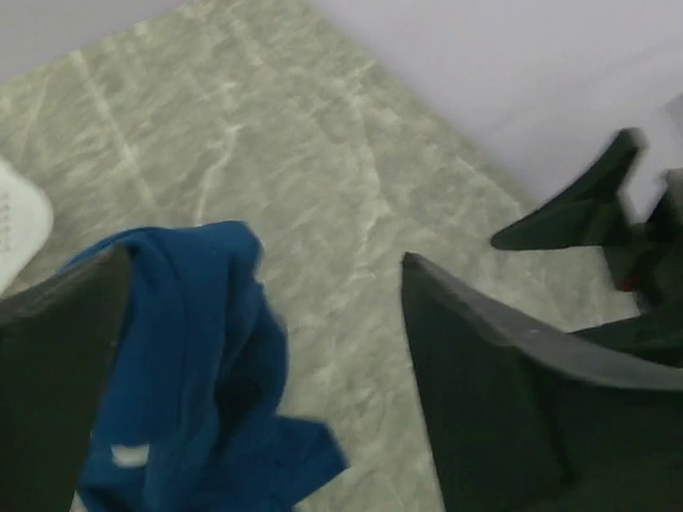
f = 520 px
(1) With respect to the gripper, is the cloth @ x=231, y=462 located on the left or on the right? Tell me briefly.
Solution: Left for the cloth.
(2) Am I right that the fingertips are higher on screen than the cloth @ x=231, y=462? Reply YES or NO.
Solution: YES.
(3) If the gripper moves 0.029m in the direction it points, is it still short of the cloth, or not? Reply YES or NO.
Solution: NO
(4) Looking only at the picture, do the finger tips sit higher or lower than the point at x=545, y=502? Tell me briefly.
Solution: In the picture, the finger tips appear higher than the point at x=545, y=502.
